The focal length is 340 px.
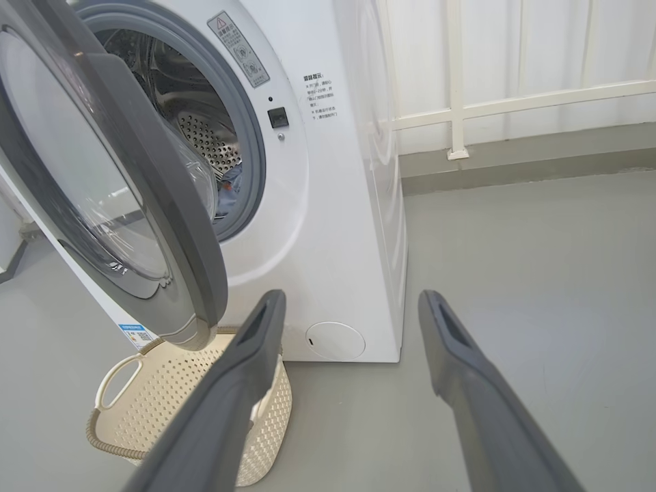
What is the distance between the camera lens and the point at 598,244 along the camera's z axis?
2.379 ft

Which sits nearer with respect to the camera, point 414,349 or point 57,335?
point 414,349

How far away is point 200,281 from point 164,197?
3.04 inches

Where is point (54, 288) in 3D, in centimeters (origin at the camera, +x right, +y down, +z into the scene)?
(-92.2, 14.2, 114.2)

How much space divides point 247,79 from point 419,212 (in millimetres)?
791

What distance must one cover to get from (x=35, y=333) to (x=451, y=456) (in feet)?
3.65

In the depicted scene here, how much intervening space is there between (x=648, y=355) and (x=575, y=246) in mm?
318

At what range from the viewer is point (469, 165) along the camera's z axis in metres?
1.09

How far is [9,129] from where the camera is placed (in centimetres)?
45.8

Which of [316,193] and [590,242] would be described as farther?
[590,242]

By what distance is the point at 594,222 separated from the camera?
2.613 ft

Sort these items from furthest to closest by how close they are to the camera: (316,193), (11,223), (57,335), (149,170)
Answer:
(11,223) → (57,335) → (316,193) → (149,170)

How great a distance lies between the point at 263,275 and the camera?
525mm

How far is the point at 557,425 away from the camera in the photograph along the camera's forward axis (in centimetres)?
43.5

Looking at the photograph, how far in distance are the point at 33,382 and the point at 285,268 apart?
0.75 m

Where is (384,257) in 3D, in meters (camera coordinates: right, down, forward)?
(0.081, 0.016, 0.474)

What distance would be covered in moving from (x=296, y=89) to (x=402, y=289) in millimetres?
439

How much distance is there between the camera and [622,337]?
0.52 metres

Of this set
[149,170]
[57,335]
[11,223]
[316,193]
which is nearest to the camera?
[149,170]

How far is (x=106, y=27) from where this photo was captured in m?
0.37

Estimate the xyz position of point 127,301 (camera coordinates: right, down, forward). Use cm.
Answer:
(-29.2, 8.1, 49.7)

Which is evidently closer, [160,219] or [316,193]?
[160,219]

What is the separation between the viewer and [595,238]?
29.29 inches
